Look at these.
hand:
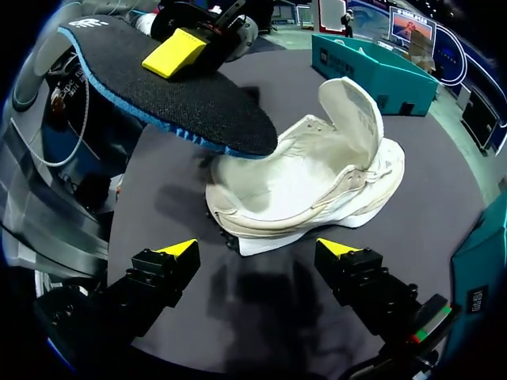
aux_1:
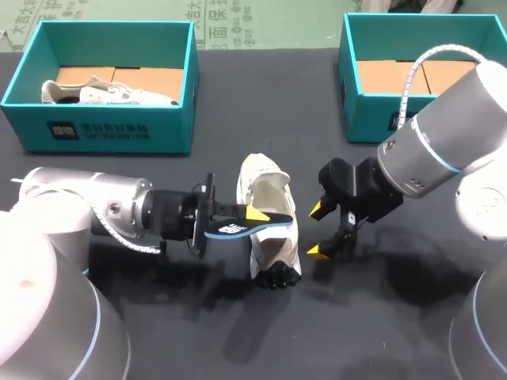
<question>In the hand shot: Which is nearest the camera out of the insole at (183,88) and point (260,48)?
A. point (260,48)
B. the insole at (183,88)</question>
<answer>B</answer>
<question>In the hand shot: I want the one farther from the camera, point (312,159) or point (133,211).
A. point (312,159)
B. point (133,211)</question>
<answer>B</answer>
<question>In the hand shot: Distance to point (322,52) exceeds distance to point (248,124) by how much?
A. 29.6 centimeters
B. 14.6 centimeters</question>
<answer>A</answer>
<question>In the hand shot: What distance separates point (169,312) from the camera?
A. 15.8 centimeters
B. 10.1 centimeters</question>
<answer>A</answer>
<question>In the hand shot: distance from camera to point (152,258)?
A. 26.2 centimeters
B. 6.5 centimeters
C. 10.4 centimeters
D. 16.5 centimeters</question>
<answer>B</answer>
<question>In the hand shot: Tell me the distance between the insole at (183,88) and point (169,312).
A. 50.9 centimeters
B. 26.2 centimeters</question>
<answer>B</answer>
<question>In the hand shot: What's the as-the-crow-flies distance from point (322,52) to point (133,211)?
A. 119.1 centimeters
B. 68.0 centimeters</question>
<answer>B</answer>
